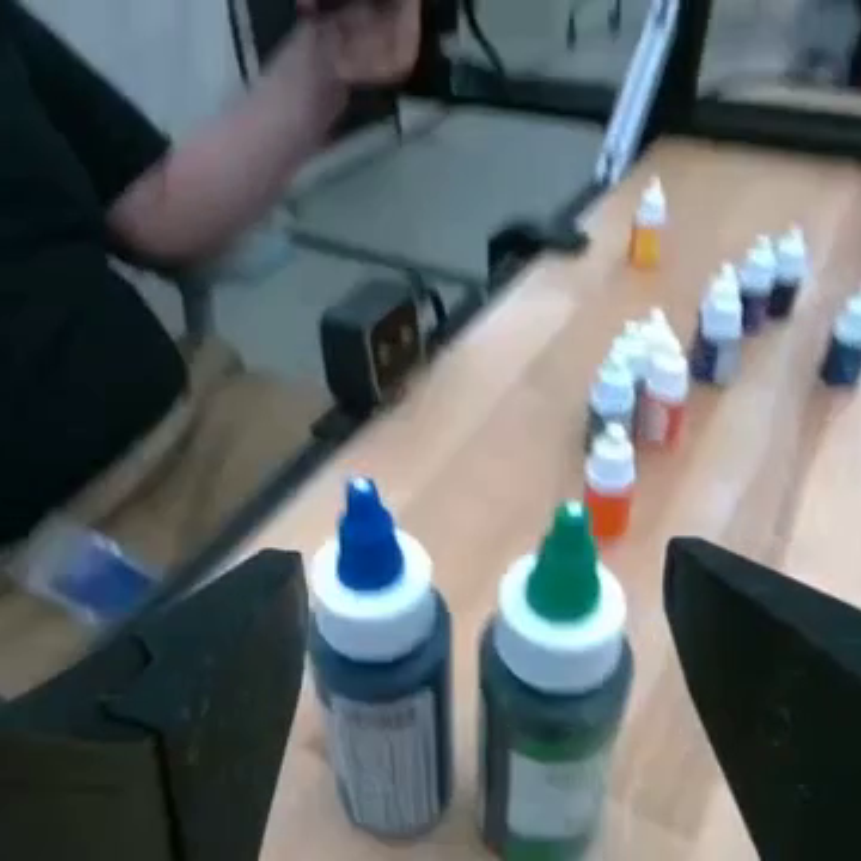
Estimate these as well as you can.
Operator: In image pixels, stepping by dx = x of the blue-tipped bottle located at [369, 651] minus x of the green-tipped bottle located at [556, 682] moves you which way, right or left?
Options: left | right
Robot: left
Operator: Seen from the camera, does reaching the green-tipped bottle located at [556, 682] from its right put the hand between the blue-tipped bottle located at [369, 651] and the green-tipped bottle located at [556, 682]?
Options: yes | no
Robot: no
